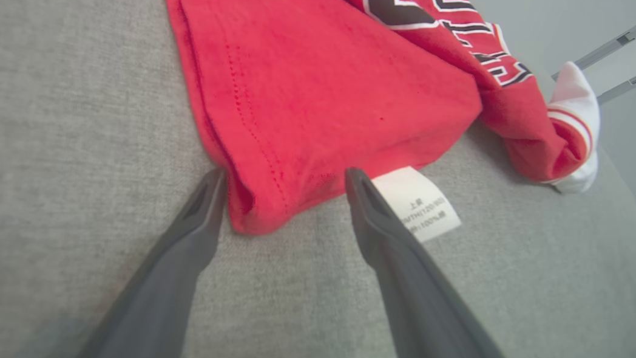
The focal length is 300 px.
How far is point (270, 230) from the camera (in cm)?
9.3
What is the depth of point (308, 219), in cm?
10.4
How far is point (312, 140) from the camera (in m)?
0.114
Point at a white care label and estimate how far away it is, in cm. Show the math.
Position in the image: (419, 203)
Edge pixels: (394, 170), (441, 234)
Size in pixels = sqrt((441 - 394)^2 + (234 - 170)^2) = 79 px
Physical size ≈ 3.1 cm
Distance from the camera = focal length * physical size / size in pixels = 300 * 3.1 / 79 = 11.8 cm
